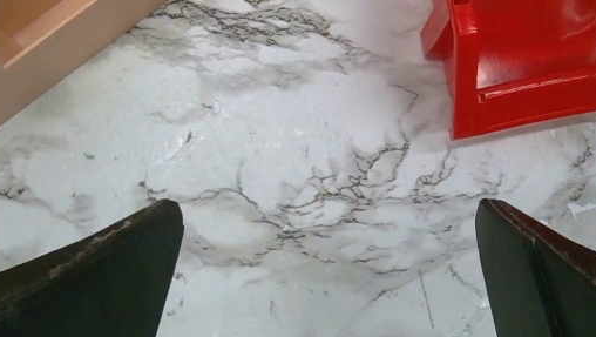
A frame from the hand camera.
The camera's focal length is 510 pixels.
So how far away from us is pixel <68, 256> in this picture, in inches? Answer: Estimated at 4.1in.
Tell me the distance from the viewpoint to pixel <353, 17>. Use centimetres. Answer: 28.1cm, roughly.
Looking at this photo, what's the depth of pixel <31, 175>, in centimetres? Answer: Around 29.4cm.
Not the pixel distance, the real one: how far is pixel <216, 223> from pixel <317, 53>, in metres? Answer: ~0.109m
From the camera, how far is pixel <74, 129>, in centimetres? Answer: Close to 29.3cm.
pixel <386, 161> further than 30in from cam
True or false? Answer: False.
